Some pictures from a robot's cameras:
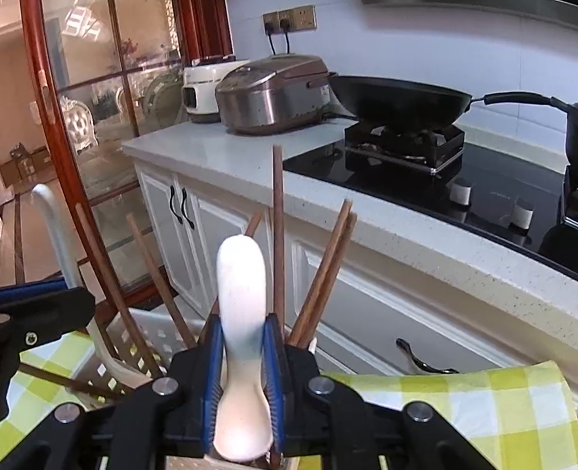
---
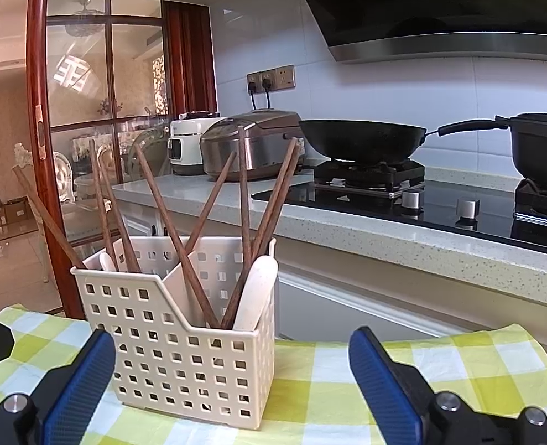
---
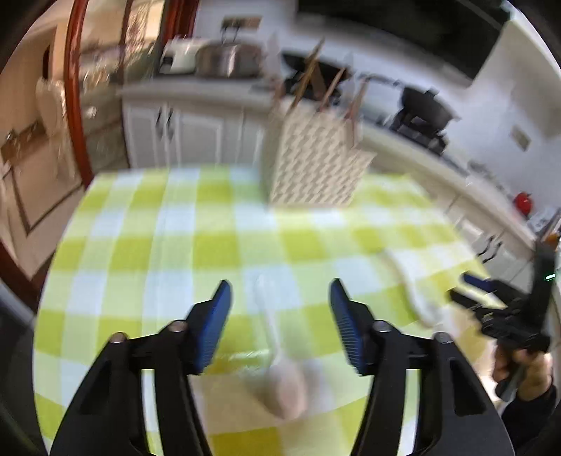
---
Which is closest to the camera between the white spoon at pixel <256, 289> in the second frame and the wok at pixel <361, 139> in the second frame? the white spoon
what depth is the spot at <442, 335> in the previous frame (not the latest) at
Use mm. 440 millimeters
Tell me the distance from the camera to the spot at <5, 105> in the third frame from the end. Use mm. 3245 millimeters
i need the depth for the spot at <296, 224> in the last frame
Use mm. 310 millimeters
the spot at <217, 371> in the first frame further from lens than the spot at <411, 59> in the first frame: no
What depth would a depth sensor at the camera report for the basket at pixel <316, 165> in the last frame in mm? 274 millimeters
